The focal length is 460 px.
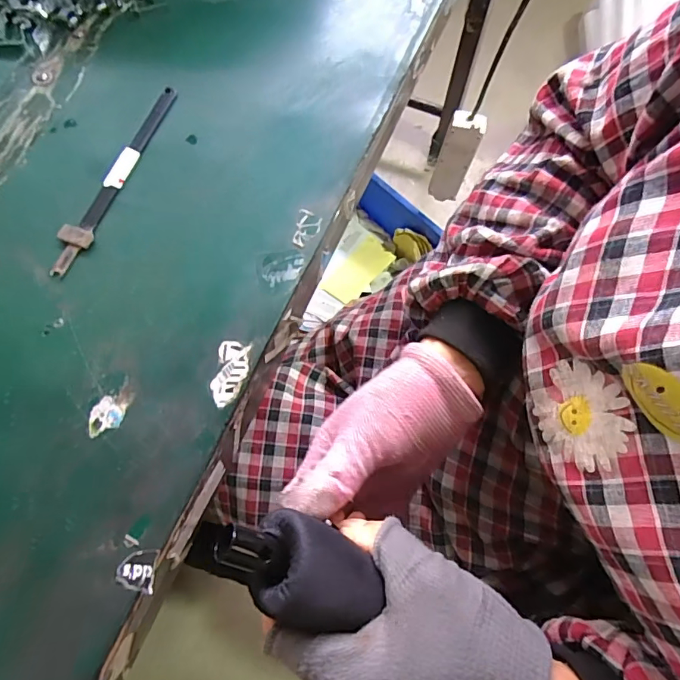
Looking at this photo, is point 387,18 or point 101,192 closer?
point 101,192

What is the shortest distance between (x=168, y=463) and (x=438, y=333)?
18.3 centimetres

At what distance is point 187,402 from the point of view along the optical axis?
29.0cm

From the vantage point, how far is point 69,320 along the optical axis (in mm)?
310

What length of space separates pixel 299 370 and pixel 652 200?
309 mm

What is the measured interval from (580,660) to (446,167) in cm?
69.7

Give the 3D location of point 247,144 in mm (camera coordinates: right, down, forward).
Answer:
(-72, -153, 361)

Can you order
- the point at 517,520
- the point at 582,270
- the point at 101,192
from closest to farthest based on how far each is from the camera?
the point at 582,270, the point at 517,520, the point at 101,192

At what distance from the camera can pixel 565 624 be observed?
9.76 inches

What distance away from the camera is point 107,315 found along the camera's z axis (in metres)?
0.31

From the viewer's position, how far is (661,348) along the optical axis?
0.536 feet

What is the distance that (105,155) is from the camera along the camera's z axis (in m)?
0.35

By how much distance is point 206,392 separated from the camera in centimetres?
29.2

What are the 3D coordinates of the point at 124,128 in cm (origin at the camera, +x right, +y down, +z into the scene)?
(-17.0, -16.6, 36.2)

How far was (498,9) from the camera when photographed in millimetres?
1449

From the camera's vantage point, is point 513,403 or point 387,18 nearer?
point 513,403

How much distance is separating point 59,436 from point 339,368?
24.3 cm

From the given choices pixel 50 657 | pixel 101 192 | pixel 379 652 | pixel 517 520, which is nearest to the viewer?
pixel 379 652

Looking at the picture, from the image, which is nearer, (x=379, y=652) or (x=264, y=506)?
(x=379, y=652)

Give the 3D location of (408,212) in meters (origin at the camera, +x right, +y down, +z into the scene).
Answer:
(0.130, -0.243, 0.882)

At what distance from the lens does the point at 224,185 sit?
1.147ft

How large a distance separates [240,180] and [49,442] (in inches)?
8.73

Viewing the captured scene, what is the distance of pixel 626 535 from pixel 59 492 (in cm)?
29.8
